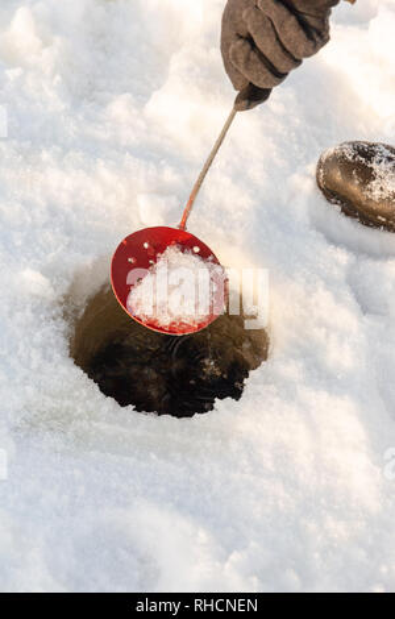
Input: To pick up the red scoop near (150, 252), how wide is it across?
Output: Just about 129 millimeters.
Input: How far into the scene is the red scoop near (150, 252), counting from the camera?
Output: Estimated at 1015 millimeters.
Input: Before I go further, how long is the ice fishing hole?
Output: I'd put the ice fishing hole at 234 millimeters.
